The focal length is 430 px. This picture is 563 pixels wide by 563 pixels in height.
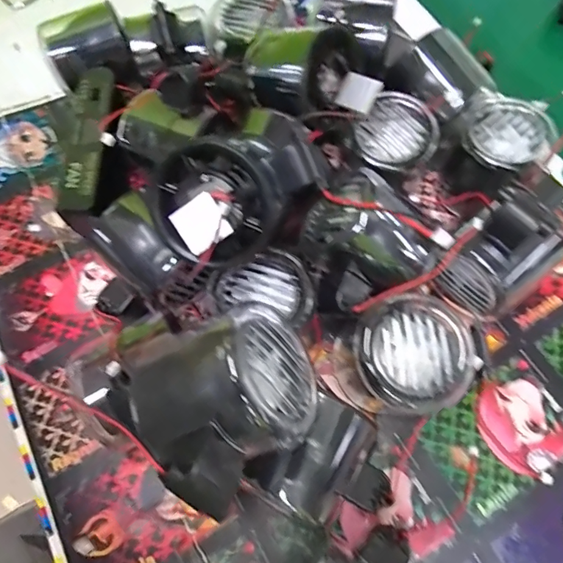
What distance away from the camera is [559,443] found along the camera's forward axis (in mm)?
236

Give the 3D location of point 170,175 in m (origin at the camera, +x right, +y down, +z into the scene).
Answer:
(-0.050, -0.048, 0.196)

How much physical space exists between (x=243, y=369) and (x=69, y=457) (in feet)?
0.48

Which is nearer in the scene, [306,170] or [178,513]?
[306,170]

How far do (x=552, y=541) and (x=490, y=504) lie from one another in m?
0.03

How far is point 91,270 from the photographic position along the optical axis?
0.28 m

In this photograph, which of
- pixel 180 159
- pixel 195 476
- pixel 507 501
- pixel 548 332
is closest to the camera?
pixel 195 476

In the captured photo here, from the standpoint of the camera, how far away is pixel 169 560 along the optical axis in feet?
0.71

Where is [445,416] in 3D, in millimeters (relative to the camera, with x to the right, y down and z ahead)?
(92, 76, 244)

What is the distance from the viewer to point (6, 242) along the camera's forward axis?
0.29m

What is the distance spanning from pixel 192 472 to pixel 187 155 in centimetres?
12.6

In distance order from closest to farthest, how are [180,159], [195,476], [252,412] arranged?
1. [195,476]
2. [252,412]
3. [180,159]

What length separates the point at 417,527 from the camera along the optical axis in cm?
22.2

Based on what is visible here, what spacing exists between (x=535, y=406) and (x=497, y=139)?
6.05 inches

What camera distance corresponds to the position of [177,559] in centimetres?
21.8

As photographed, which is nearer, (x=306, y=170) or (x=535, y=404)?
(x=306, y=170)

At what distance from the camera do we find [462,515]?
8.82 inches

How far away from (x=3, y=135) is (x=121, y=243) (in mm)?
163

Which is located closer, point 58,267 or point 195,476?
point 195,476

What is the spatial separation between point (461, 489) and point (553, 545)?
0.05 meters

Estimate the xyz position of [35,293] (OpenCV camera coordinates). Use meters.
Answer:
(-0.156, 0.008, 0.275)

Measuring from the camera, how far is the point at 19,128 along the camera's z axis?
1.069 feet

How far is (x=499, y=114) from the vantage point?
256 mm
